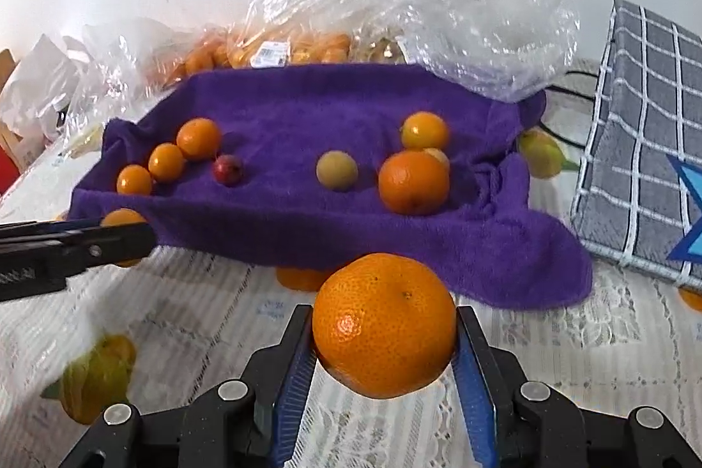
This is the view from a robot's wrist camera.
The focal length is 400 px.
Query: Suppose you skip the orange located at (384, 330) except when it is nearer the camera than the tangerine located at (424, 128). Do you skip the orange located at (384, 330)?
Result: no
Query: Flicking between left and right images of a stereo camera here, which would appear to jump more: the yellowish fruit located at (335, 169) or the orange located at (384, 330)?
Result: the orange
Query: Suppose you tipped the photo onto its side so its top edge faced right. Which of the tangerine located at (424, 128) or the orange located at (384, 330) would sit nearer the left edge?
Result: the orange
